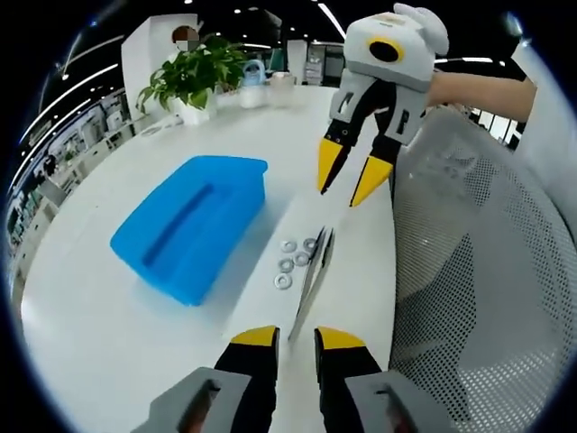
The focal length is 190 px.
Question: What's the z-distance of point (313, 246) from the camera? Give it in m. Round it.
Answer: approximately 0.19m

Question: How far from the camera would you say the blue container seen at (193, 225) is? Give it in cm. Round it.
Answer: approximately 21cm

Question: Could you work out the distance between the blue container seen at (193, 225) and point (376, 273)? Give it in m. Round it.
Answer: approximately 0.21m

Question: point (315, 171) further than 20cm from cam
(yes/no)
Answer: yes

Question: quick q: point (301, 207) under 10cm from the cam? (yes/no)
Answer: no

